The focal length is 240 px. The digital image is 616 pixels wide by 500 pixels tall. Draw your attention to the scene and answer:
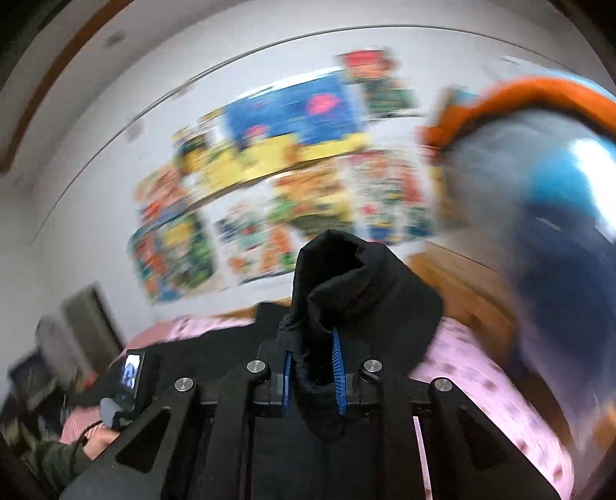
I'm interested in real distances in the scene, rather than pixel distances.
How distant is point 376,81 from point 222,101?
2.019 feet

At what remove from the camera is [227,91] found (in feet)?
2.480

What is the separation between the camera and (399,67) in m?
0.670

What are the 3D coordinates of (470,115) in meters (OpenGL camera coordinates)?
(0.249, 0.223, -0.253)

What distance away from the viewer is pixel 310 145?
78.1 cm

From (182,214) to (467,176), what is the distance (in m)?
0.975

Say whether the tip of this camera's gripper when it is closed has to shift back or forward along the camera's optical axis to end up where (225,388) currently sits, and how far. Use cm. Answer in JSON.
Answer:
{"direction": "back", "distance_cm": 6.2}

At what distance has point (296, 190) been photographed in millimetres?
825

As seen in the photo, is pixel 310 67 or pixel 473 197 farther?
pixel 310 67

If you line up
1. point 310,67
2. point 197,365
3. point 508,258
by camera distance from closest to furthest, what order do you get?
point 508,258 → point 197,365 → point 310,67

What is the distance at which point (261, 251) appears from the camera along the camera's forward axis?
2.911ft

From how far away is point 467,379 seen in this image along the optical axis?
0.247m

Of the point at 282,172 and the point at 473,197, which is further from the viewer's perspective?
the point at 282,172

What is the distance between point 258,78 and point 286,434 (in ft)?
3.608

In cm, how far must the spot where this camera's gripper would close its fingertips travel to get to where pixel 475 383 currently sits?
27.2

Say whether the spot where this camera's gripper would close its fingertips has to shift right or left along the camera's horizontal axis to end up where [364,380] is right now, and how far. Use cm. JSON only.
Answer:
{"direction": "right", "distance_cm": 1.9}

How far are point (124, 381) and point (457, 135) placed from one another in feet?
1.850

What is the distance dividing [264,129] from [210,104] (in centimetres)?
29.9

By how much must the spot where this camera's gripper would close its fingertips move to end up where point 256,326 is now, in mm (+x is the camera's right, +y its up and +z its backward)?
(-145, -147, -497)

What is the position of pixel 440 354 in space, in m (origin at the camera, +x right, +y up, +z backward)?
(0.221, -0.159, -0.334)

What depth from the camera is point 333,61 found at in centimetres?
69.2

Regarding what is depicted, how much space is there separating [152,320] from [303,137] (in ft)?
3.745

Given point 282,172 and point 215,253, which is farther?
point 215,253

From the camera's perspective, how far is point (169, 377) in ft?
1.491

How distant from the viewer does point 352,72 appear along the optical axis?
695mm

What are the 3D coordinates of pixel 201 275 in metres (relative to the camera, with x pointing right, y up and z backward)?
(-0.456, -0.066, -0.935)

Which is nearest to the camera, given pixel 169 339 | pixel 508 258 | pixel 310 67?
pixel 508 258
